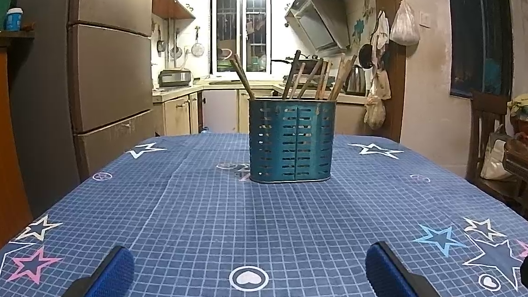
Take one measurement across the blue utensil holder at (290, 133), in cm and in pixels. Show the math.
Real span: about 14.3 cm
Edge pixels: (249, 140), (333, 140)
Apparent span = 333 - 249 = 84 px
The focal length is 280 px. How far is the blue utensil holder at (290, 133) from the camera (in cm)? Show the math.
Distance = focal length * real span / apparent span = 280 * 14.3 / 84 = 47.7 cm
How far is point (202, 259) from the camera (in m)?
0.28
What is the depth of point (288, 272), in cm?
25.7
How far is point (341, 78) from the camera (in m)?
0.45
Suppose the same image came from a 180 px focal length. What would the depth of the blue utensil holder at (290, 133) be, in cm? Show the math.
Distance = focal length * real span / apparent span = 180 * 14.3 / 84 = 30.6 cm
